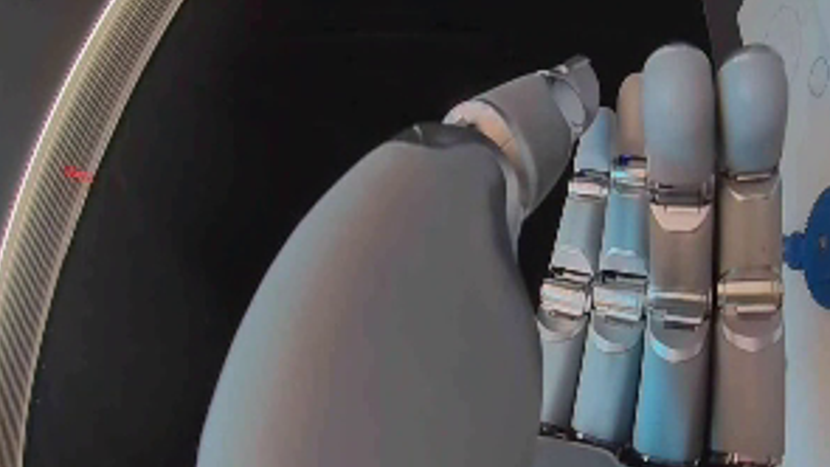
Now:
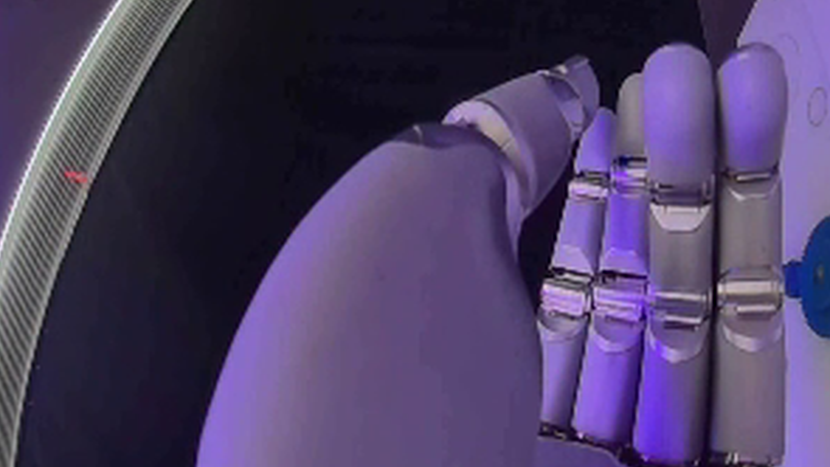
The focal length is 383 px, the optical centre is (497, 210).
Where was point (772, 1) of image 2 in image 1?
out of view
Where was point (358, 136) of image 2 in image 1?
[358, 120]
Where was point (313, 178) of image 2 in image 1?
[314, 164]
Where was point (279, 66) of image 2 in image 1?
[278, 53]
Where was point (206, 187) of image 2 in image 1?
[207, 177]
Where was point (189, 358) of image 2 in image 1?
[194, 349]
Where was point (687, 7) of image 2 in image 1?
out of view
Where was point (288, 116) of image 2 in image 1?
[287, 103]
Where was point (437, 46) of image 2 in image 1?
[436, 28]
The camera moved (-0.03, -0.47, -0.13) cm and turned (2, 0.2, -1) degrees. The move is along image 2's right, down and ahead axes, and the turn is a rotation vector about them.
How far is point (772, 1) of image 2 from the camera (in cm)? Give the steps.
Same point in image 1: out of view, so can't triangulate
Depth by eye ≈ 26.6 cm
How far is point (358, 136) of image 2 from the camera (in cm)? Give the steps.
Same point in image 1: (358, 120)
Lens distortion: too large to triangulate
Depth by eye ≈ 83.3 cm
